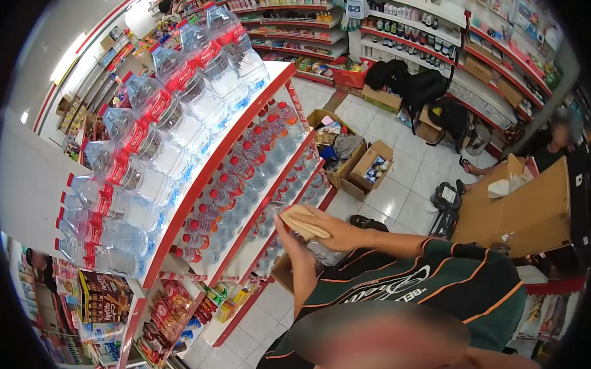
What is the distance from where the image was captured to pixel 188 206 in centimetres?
50.5

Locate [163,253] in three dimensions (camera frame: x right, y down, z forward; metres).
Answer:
(-0.405, 0.208, 0.476)

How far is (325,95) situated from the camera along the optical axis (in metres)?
2.08

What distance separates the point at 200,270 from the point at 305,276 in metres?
0.66

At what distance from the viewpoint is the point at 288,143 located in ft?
2.86

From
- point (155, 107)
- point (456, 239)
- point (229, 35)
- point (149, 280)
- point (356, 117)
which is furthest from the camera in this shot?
point (356, 117)

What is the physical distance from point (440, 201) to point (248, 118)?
1498 millimetres

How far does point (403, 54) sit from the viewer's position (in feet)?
4.56

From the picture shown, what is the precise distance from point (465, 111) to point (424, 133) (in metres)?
0.50

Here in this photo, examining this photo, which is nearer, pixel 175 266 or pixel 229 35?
pixel 229 35

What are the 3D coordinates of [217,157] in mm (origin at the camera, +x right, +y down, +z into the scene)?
(-224, -78, 533)

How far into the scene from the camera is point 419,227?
1329 mm

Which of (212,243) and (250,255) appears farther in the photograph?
(250,255)

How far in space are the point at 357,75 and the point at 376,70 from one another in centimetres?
20.8

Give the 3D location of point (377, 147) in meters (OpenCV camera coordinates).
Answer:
(0.594, -0.268, 1.338)

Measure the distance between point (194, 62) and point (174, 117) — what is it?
0.475ft

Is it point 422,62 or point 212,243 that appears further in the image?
point 422,62

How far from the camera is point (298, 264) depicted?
16.30 inches

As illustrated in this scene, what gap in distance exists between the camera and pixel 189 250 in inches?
26.77

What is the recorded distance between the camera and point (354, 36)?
1548 millimetres

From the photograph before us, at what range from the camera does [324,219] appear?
16.81 inches

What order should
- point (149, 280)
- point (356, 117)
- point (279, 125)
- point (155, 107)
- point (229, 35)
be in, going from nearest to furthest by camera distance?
1. point (155, 107)
2. point (229, 35)
3. point (149, 280)
4. point (279, 125)
5. point (356, 117)

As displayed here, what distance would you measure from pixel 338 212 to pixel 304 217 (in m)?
1.18
